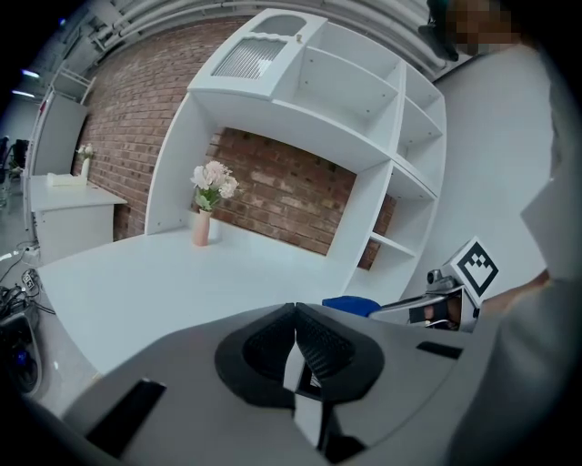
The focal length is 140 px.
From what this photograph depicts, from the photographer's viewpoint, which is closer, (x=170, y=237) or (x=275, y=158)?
(x=170, y=237)

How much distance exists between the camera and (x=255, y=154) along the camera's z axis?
60.0 centimetres

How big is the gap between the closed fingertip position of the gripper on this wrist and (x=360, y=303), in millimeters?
137

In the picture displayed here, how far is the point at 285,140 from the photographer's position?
0.515 meters

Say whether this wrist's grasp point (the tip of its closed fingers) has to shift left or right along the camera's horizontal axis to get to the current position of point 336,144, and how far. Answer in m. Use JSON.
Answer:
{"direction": "right", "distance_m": 0.138}

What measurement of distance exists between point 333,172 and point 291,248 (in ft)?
1.428

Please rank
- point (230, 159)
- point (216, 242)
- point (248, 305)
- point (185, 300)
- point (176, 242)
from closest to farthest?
point (185, 300)
point (248, 305)
point (176, 242)
point (216, 242)
point (230, 159)

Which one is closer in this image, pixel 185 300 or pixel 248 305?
pixel 185 300

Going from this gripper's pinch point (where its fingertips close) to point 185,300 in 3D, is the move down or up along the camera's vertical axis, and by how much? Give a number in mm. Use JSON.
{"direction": "down", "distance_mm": 77}

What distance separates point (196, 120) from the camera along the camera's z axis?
36.0 cm

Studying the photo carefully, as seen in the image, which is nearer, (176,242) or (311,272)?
(176,242)

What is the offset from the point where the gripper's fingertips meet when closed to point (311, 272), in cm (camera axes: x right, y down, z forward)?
(7.2, 11.9, 50.4)

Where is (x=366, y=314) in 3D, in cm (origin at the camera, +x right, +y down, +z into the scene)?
(11.0, 12.0, 17.7)

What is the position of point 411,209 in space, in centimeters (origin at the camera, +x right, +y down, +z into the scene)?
(53.3, -11.5, 50.9)

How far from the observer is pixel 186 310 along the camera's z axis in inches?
7.80

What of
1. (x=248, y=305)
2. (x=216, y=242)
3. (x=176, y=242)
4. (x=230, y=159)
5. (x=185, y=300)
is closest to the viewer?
(x=185, y=300)

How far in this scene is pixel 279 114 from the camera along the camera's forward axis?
1.133 ft

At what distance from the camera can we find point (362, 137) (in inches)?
13.14

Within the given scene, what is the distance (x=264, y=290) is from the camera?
0.362m

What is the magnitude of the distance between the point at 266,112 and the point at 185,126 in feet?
0.950

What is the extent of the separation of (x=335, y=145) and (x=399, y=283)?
1.958ft

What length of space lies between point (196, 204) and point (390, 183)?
0.911m

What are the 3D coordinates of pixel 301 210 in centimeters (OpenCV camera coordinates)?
(3.7, -12.1, 67.3)

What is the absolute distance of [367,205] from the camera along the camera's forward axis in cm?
43.7

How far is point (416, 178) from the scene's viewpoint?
36.8 centimetres

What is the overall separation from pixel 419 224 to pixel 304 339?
640 millimetres

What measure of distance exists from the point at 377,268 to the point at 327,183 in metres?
0.496
